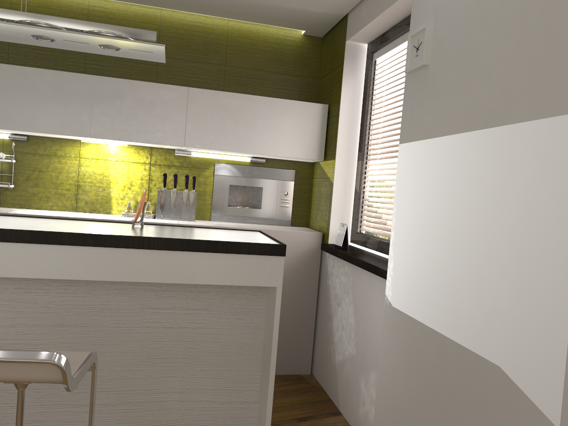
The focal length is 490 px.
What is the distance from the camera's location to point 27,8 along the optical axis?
357 centimetres

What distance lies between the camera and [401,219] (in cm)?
226

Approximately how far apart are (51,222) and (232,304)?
0.98 metres

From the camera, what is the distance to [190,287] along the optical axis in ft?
7.73

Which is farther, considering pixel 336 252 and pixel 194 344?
pixel 336 252

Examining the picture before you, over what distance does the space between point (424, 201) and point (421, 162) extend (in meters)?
0.17

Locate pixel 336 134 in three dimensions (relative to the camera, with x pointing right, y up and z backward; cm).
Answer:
(38, 57, -359)

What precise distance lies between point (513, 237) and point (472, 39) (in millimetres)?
773

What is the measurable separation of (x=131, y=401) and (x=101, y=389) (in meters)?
0.15

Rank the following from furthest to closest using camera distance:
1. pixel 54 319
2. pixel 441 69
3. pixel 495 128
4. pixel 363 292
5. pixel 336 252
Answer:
1. pixel 336 252
2. pixel 363 292
3. pixel 54 319
4. pixel 441 69
5. pixel 495 128

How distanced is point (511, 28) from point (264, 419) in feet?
6.27

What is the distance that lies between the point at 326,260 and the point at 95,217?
5.45 feet

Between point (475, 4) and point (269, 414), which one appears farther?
point (269, 414)

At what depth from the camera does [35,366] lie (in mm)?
1448

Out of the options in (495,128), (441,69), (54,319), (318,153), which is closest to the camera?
(495,128)

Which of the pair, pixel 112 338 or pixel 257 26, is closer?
pixel 112 338

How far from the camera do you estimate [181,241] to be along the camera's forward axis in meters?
2.13

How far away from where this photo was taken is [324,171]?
3.82m

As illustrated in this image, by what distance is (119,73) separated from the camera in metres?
3.73

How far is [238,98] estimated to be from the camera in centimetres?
362

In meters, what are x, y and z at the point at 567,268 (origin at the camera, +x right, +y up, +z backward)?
(0.76, -0.15, -1.31)

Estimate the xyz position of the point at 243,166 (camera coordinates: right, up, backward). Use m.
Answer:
(-0.33, 0.38, -3.98)

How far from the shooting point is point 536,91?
1.47 meters
